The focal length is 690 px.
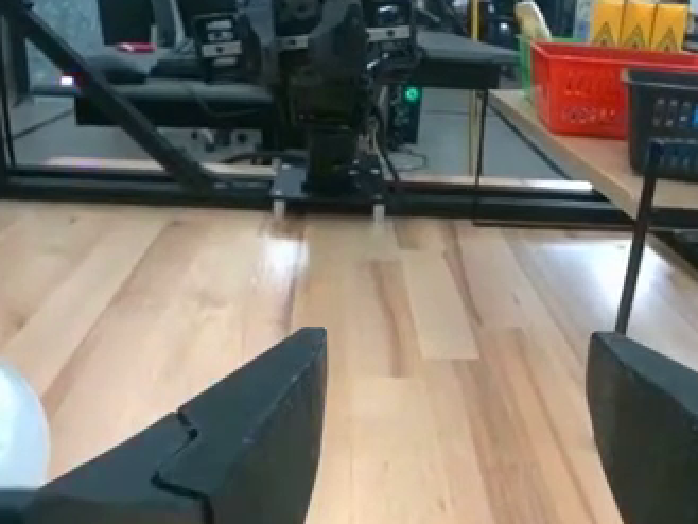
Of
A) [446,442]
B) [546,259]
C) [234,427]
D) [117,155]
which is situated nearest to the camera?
[234,427]

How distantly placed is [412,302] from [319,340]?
46.7cm

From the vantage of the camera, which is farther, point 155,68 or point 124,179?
point 155,68

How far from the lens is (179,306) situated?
1.772 feet

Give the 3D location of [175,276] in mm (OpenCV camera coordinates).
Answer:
(-143, 12, 588)

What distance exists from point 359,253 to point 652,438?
0.575 meters

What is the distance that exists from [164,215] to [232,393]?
67.4cm

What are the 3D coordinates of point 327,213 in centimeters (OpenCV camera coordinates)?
(-2.1, -5.4, 75.4)

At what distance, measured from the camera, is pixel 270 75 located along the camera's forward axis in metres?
0.565

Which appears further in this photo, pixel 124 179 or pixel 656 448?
pixel 124 179

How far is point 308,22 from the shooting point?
0.567 metres

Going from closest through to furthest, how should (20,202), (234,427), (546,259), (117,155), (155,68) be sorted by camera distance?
(234,427)
(546,259)
(20,202)
(117,155)
(155,68)

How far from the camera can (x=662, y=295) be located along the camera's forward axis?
0.597 meters

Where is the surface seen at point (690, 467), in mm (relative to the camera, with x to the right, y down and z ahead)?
(38, 23, 74)

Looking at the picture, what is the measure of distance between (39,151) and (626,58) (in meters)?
0.724

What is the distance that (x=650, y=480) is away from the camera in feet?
0.271

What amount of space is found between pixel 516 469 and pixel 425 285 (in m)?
0.241

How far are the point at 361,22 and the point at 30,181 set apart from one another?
1.402 feet

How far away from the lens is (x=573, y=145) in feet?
1.552

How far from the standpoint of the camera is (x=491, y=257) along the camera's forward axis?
65.9 cm

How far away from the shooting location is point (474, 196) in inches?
30.74

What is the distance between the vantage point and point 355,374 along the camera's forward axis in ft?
1.514
